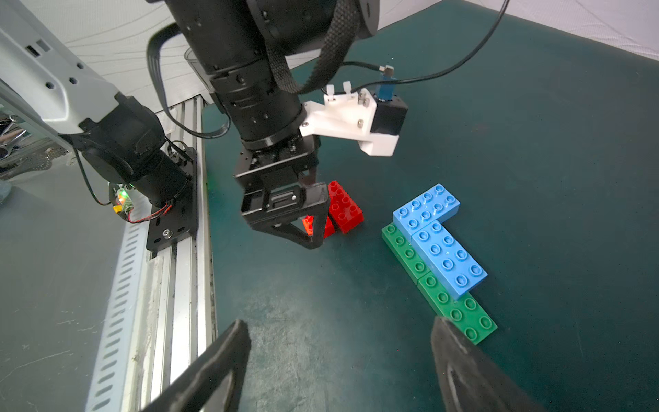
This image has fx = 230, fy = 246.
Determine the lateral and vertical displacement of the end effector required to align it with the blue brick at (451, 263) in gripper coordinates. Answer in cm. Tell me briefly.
Shift 11.2 cm right and 5.5 cm down.
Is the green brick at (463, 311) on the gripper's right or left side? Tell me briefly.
My answer: right.
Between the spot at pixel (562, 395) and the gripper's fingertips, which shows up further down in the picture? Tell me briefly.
The spot at pixel (562, 395) is further down in the picture.
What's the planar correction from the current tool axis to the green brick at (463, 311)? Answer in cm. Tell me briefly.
Go 12.2 cm right and 9.2 cm down.
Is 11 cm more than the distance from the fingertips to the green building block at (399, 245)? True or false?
false
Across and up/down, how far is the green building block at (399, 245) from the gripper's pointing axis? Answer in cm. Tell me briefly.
Move the gripper 7.5 cm right and 6.6 cm down.
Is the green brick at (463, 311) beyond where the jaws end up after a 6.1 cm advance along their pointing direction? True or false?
true
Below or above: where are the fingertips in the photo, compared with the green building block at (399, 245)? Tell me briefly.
In the photo, the fingertips are below the green building block at (399, 245).
